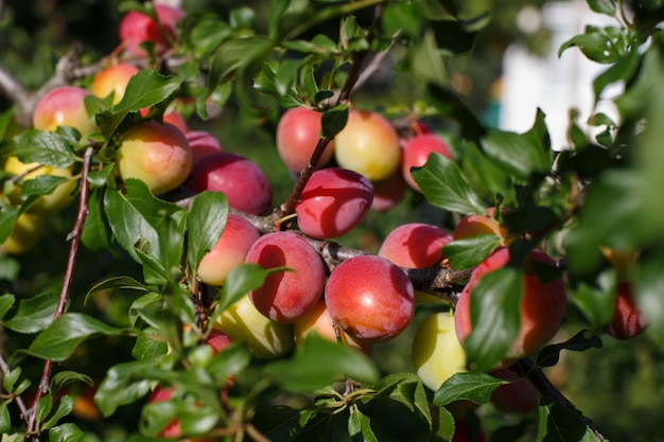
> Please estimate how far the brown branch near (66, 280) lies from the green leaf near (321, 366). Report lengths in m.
0.217
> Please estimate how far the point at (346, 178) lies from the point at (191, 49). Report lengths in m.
0.208
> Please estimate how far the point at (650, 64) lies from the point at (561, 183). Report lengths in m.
0.059
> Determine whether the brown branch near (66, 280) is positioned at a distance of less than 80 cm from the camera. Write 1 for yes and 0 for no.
1
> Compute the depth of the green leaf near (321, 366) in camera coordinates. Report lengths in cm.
33.6
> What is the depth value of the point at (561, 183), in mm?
389
